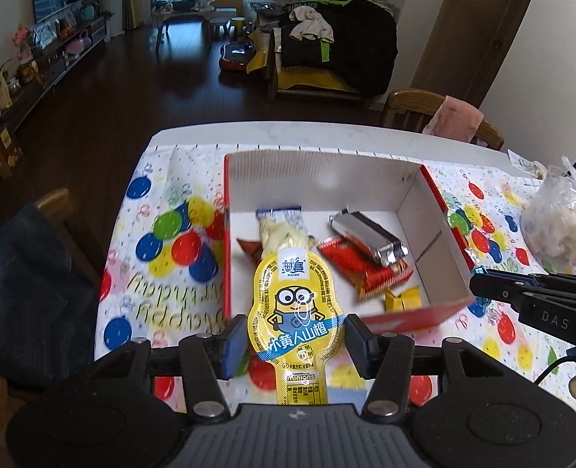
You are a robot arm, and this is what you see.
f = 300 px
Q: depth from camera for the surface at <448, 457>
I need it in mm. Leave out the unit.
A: 37
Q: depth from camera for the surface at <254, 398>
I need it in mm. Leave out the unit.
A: 283
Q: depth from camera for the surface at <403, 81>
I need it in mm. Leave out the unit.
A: 2046
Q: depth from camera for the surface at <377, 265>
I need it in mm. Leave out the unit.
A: 363
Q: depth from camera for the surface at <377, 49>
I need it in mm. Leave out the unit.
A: 1640
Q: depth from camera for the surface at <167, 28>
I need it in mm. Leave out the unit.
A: 3061
